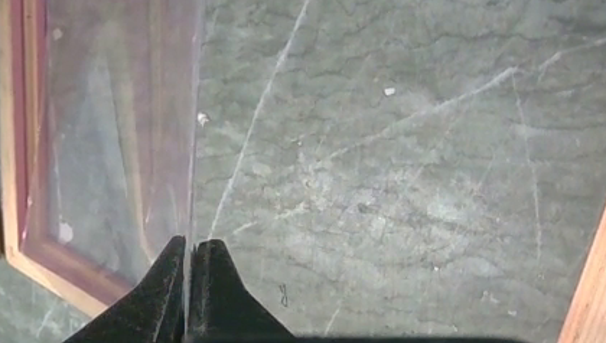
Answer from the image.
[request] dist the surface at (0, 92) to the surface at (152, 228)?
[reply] 148 millimeters
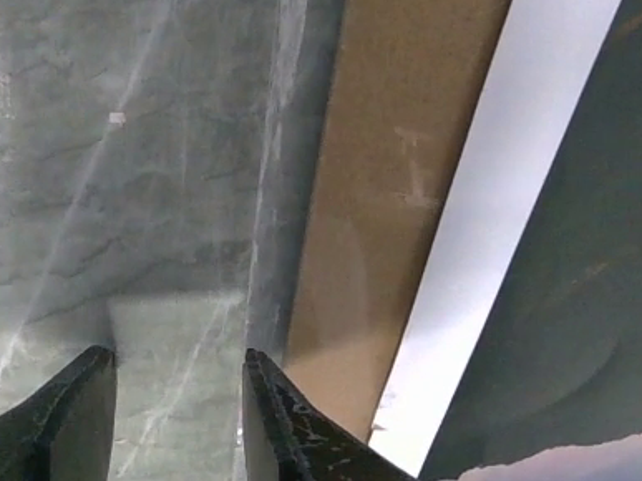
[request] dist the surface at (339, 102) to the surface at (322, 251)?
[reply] 31 millimeters
